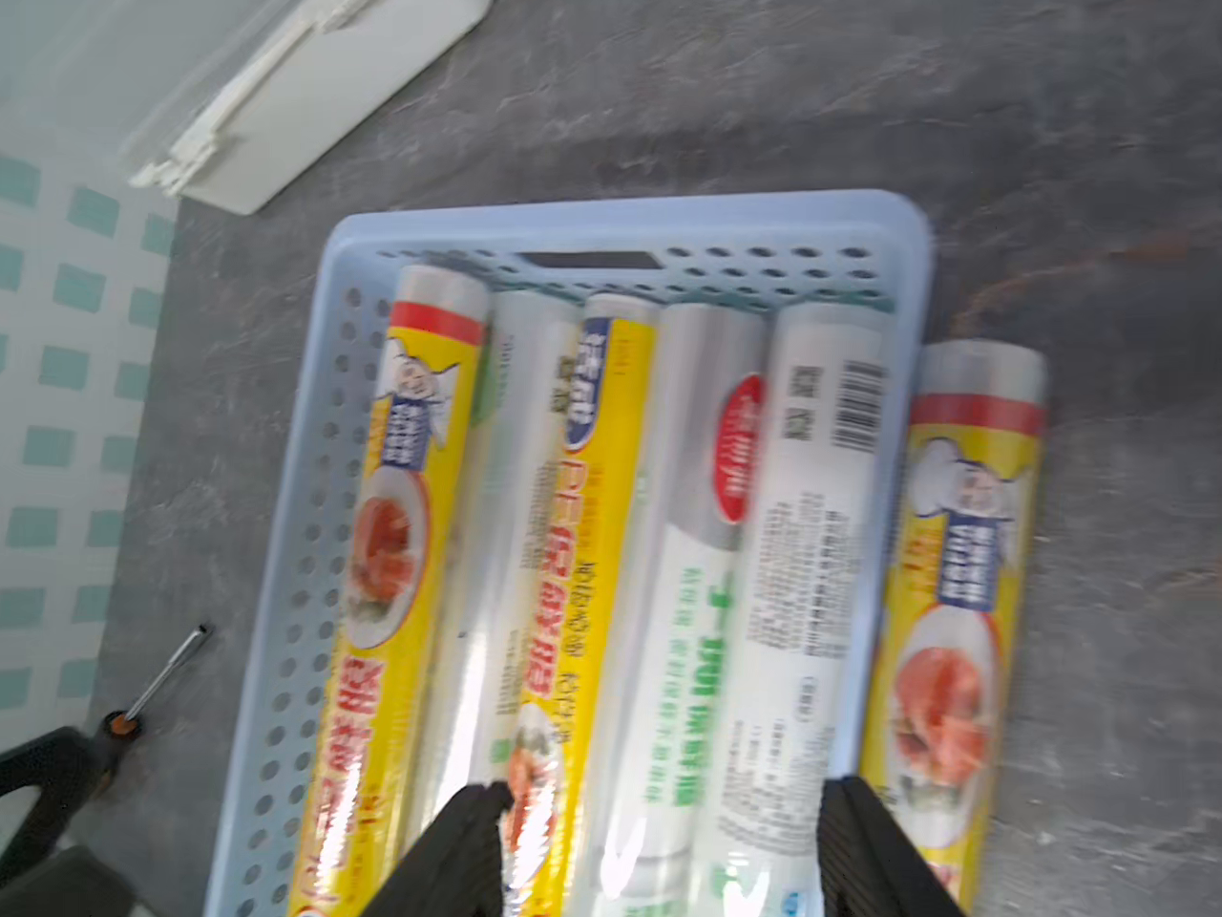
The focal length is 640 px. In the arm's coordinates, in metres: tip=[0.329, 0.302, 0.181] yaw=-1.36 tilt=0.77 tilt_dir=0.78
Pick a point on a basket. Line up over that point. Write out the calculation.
Basket: pixel (791, 245)
Spot straight below the gripper: (838, 701)
Gap right in the picture ≈ -0.003 m
Gap up in the picture ≈ 0.134 m
Picture right, in the arm's axes = (cos(yaw), sin(yaw)) = (cos(-1.36), sin(-1.36)) = (0.209, -0.978)
Picture up, in the arm's axes = (-sin(yaw), cos(yaw)) = (0.978, 0.209)
Move = gap right × picture right + gap up × picture up = -0.003 × (0.209, -0.978) + 0.134 × (0.978, 0.209) = (0.130, 0.031) m
Target = tip + move = (0.329, 0.302) + (0.130, 0.031) = (0.459, 0.333) m
Length of the move = √(0.130² + 0.031²) = 0.134 m
Lined up before moving (within 0.02 m)? 0.134 ≥ 0.02, so no
